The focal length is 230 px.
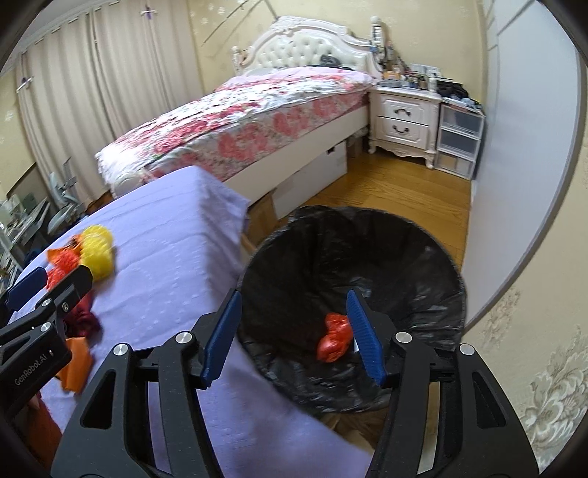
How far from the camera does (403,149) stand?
148.2 centimetres

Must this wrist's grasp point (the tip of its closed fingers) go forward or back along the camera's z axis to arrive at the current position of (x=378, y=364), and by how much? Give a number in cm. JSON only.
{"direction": "back", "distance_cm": 6.3}

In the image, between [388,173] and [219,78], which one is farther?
[219,78]

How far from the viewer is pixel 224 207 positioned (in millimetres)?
383

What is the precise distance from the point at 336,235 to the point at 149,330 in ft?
0.918

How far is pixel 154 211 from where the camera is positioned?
28.2cm

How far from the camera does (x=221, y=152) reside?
733mm

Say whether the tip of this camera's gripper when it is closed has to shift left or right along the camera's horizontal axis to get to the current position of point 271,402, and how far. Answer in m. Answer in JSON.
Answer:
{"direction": "left", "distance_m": 0.020}

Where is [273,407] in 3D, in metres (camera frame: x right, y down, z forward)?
(-0.017, 0.136, 0.143)

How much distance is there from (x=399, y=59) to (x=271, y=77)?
1.132m

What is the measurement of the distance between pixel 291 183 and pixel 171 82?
2.586m

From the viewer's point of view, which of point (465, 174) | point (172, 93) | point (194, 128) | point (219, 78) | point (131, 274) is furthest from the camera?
point (219, 78)

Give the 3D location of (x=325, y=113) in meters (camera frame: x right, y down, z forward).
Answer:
(0.165, -0.677, 1.098)

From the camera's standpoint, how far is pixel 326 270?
0.357m

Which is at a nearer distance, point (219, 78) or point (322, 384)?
point (322, 384)

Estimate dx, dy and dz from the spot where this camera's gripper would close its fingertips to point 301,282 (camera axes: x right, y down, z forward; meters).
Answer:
(0.009, 0.032, 0.213)

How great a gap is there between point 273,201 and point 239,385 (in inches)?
41.04

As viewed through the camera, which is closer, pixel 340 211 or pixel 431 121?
pixel 340 211

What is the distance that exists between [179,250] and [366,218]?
0.844 feet

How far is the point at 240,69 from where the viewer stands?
2267mm

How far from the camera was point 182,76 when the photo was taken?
87.18 inches

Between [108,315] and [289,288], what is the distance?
24.7 centimetres

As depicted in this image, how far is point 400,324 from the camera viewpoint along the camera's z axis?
253mm

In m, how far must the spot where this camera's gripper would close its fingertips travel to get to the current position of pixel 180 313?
0.097

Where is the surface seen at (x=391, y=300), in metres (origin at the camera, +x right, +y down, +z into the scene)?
(0.143, 0.093, 0.304)

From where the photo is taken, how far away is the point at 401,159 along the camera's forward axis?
1.587 m

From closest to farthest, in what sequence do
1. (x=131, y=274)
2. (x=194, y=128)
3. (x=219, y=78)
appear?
(x=131, y=274) < (x=194, y=128) < (x=219, y=78)
